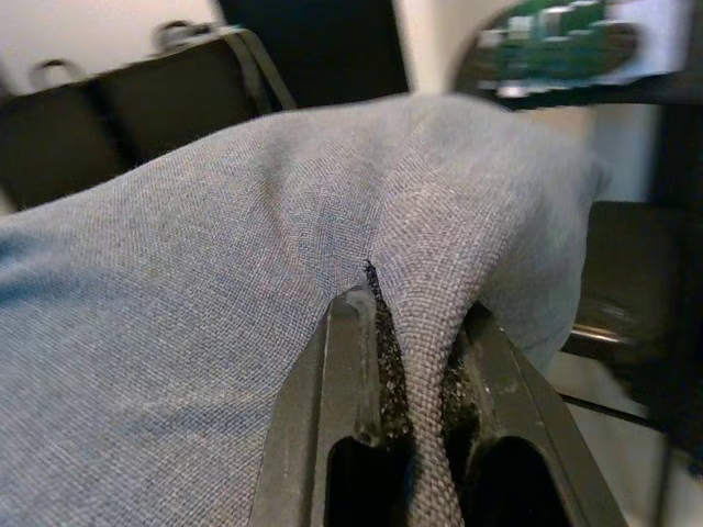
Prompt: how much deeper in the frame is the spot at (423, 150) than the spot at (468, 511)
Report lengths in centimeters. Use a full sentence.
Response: In this image, the spot at (423, 150) is behind the spot at (468, 511) by roughly 5.7 cm.

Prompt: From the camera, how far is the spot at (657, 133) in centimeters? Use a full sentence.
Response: The image puts the spot at (657, 133) at a depth of 78.4 cm.

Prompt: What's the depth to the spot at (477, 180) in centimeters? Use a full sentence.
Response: In this image, the depth of the spot at (477, 180) is roughly 10.1 cm.

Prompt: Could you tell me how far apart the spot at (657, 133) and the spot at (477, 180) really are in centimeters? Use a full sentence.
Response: The straight-line distance between the spot at (657, 133) and the spot at (477, 180) is 87.9 cm.

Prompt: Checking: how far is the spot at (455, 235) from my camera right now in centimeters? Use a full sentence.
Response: The camera sees the spot at (455, 235) at a depth of 8.4 cm.

